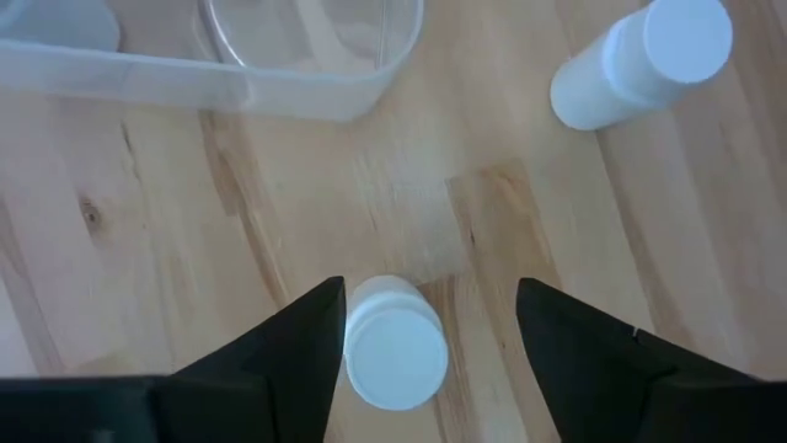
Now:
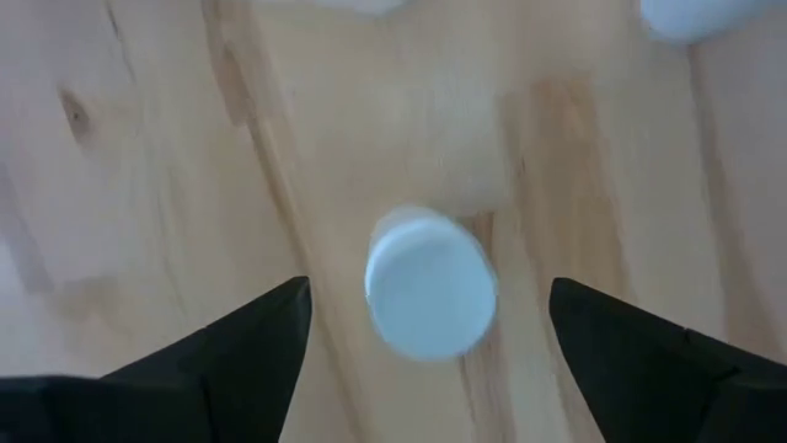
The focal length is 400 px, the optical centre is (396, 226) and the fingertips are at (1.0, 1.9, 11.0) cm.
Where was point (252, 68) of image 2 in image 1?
[243, 168]
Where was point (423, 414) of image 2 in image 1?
out of view
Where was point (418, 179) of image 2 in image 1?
[386, 252]
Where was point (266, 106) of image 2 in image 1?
[255, 199]
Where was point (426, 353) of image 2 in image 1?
[397, 406]
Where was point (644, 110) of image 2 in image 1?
[569, 185]
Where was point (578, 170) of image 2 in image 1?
[521, 238]
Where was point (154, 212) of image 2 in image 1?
[158, 295]
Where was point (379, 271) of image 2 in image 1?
[356, 334]
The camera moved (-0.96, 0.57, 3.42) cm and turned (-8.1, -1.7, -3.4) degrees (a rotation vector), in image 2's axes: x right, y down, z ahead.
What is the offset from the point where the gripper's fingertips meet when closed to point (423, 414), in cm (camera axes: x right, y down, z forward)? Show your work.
Match in image 1: out of view, so can't triangulate
Estimated depth ≈ 21.2 cm
Right of the camera = (x - centre x) × depth / focal length = (423 - 396) × 21.2 / 400 = 1.4 cm
Down from the camera = (y - centre y) × depth / focal length = (414 - 226) × 21.2 / 400 = 10.0 cm
From the fingertips = (right, down, depth) - fingertips = (1.4, 10.0, 21.2) - (1.0, 1.9, 11.0) = (0.4, 8.1, 10.2) cm
Would the fingertips close on that exact spot? no
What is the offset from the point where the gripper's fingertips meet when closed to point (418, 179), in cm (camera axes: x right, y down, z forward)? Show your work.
Match in image 1: (386, 252)
Lens distortion: small
Without the rotation = (386, 252) rotated by (8.1, 1.7, 3.4) degrees = (398, 195)
Disparity in x = 398 - 418 = -20 px
Pixels from centre = 398 - 396 = 2 px
Depth = (focal length × move right - pixels from centre × move ahead) / disparity = (400 × (-0.96) - 2 × 3.42) / (-20) = (-384 - 6.84) / (-20) = -390.84 / (-20) = 19.5 cm
Right of the camera = (x - centre x) × depth / focal length = (418 - 396) × 19.5 / 400 = 1.1 cm
Down from the camera = (y - centre y) × depth / focal length = (179 - 226) × 19.5 / 400 = -2.3 cm
From the fingertips = (right, down, depth) - fingertips = (1.1, -2.3, 19.5) - (1.0, 1.9, 11.0) = (0.1, -4.2, 8.5) cm
Would the fingertips close on that exact spot? no
